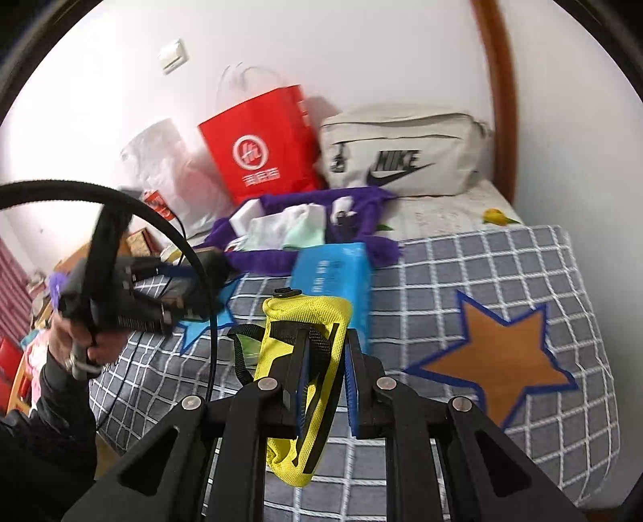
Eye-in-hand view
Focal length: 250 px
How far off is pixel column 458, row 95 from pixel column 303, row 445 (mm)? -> about 701mm
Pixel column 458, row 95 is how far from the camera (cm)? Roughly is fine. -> about 43cm
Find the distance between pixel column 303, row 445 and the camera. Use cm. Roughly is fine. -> about 9cm
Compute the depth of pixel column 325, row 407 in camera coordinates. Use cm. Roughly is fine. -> about 10cm
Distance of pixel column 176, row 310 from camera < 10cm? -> no
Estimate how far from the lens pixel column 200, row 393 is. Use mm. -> about 257mm
